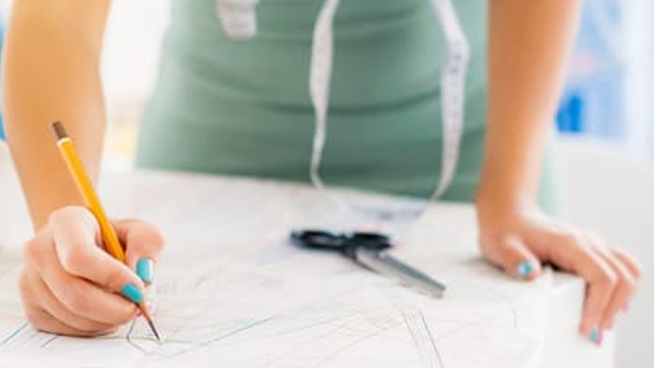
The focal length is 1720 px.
**Question:** How far does the black scissors at pixel (370, 257) sit from the yellow pencil at pixel (94, 205)? Reply in plain English.
**Answer:** The distance from the yellow pencil at pixel (94, 205) to the black scissors at pixel (370, 257) is 0.29 m.

**Question:** From the camera, how far is the black scissors? Reply in plain English.
**Answer:** The distance from the camera to the black scissors comes out to 1.40 m.

**Question:** Distance of the yellow pencil at pixel (94, 205) from the lens? Reply in plain English.
**Answer:** Looking through the camera, the yellow pencil at pixel (94, 205) is about 1.21 m away.

